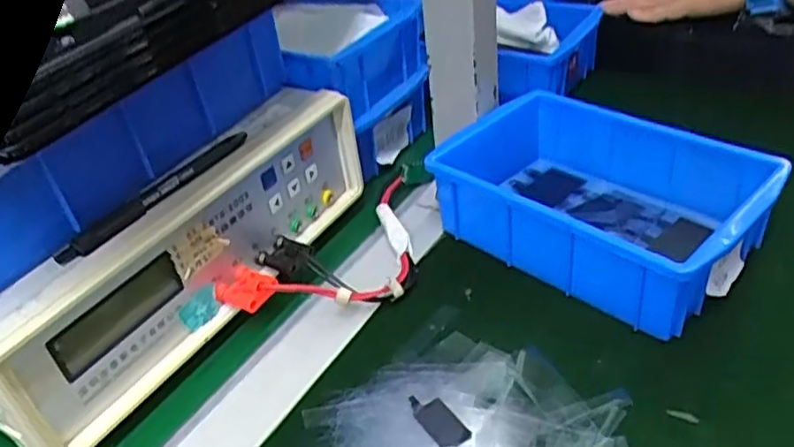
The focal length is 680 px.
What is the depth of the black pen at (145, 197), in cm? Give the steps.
Edge pixels: (58, 262), (243, 131)
Physical size across the line of sight ≈ 13.2 cm
Size in pixels = sqrt((243 - 58)^2 + (262 - 131)^2) = 227 px
Distance = focal length * physical size / size in pixels = 680 * 13.2 / 227 = 39.5 cm
